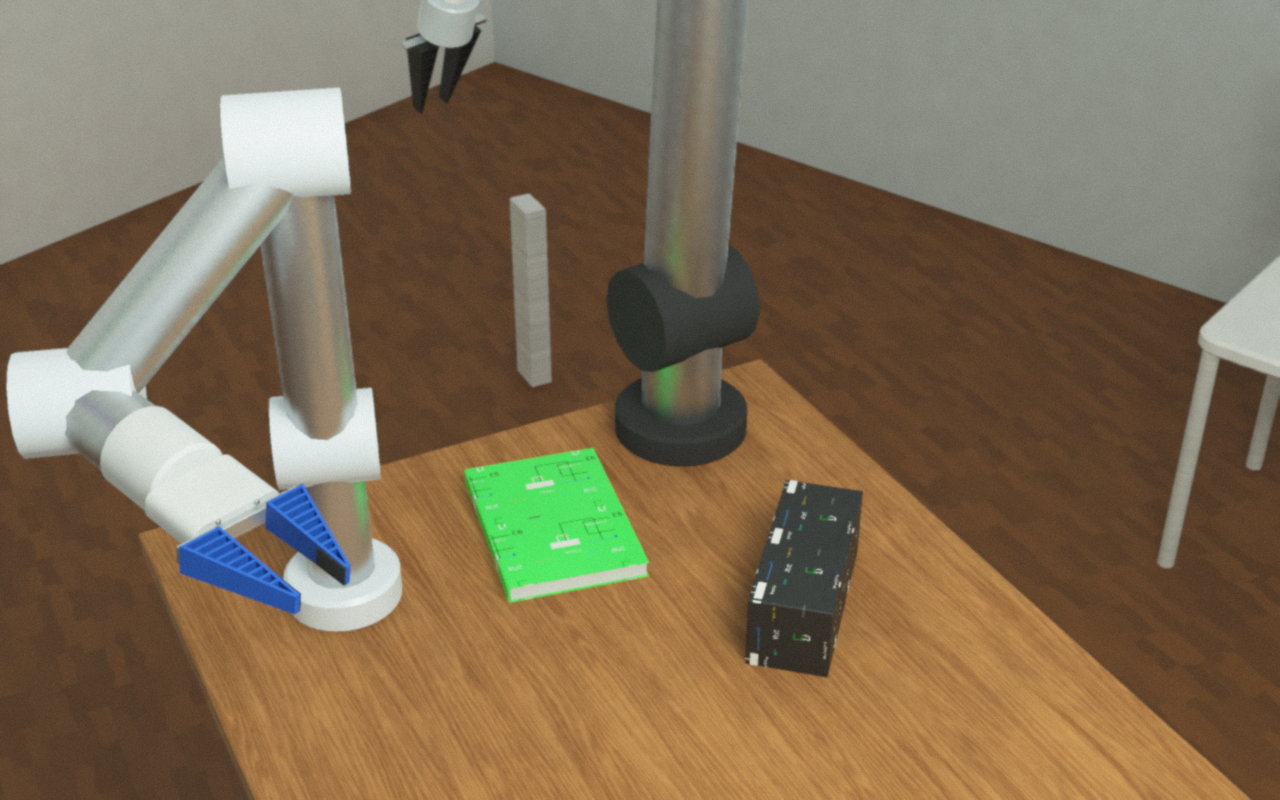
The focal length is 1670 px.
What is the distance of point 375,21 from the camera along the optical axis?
14.540ft

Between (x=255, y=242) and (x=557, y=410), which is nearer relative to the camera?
(x=255, y=242)

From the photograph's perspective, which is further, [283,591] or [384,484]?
[384,484]

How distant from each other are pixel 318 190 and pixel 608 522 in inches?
19.95

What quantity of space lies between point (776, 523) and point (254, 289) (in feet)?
7.932

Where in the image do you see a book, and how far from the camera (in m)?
(554, 525), 1.613 m

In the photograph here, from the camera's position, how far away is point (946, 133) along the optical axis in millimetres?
3940

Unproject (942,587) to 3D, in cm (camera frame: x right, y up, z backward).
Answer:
(28.3, -17.6, -156.1)

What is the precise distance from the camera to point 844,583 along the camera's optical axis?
149.7 centimetres

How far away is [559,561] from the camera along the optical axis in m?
1.566

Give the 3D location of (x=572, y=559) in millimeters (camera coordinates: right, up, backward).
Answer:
(-64, -150, -1569)

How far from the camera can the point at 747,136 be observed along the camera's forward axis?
14.251ft

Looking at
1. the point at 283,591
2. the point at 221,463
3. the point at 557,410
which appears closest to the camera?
the point at 283,591

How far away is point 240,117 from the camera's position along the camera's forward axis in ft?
3.993

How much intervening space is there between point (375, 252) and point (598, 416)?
2.153 metres

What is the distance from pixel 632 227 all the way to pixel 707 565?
7.999ft

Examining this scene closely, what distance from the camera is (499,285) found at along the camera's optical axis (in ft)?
12.202

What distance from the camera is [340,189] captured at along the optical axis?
1.251 meters
